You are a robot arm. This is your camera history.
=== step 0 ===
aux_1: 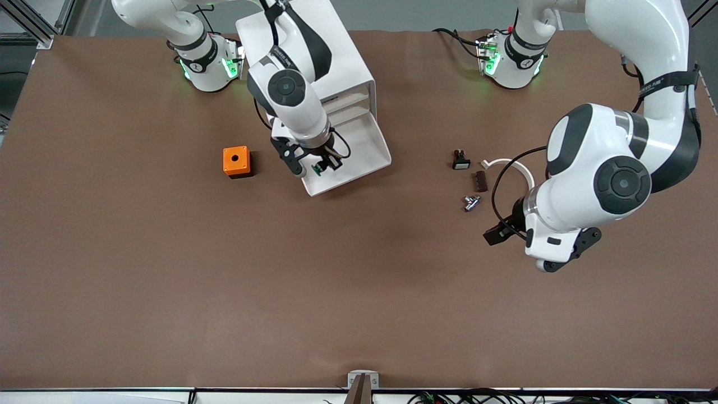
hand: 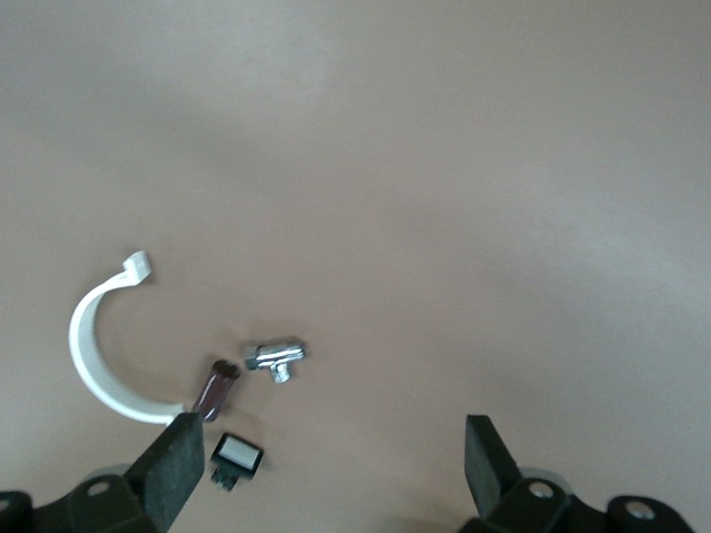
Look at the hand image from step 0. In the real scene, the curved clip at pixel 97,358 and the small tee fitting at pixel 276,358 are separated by 20.0 centimeters, point to point.
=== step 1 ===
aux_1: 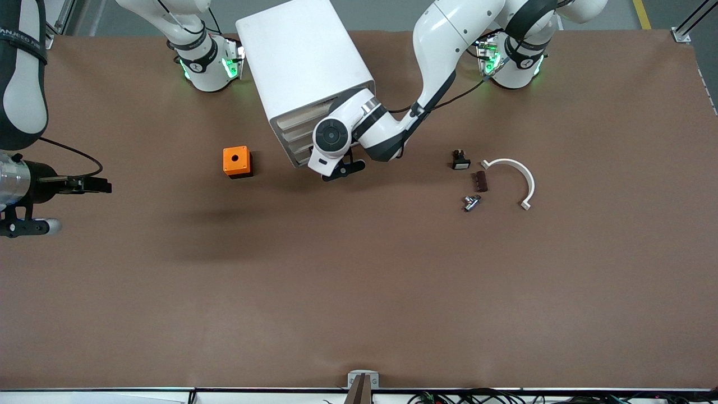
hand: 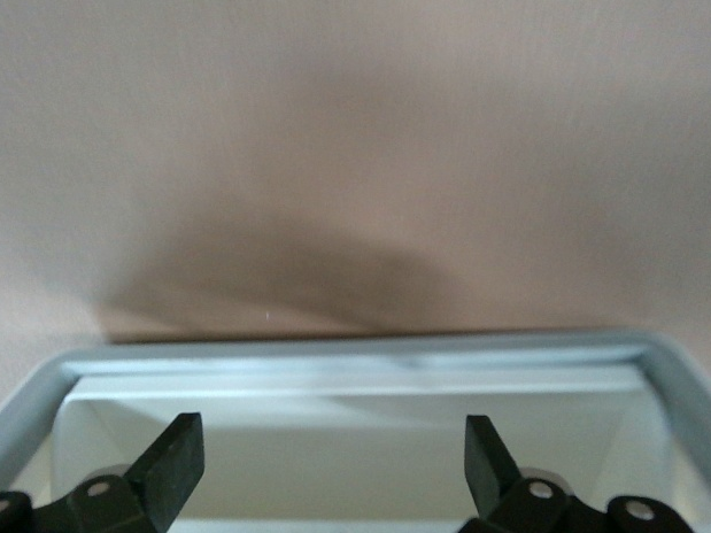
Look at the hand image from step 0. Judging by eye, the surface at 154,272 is 44.7 centimeters from the camera.
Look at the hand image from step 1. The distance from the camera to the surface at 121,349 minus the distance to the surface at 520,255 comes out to 3.7 centimeters.
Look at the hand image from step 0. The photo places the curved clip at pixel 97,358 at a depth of 47.5 centimeters.
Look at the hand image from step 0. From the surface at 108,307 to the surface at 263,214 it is 19.7 centimeters.
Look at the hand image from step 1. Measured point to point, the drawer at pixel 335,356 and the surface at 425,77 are 11.6 centimeters apart.
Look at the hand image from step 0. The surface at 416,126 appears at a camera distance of 39.0 centimeters.
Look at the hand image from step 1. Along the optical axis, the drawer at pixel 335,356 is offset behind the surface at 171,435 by 6.3 centimeters.
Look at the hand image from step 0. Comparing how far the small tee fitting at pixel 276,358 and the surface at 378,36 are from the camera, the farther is the small tee fitting at pixel 276,358.
